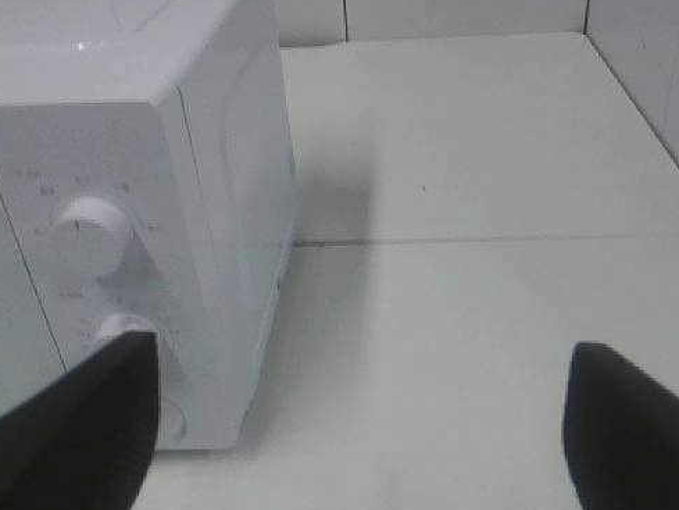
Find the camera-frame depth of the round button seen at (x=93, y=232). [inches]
Approximately 13.5 inches.

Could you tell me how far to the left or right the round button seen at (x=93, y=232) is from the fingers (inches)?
Left by 5.2 inches.

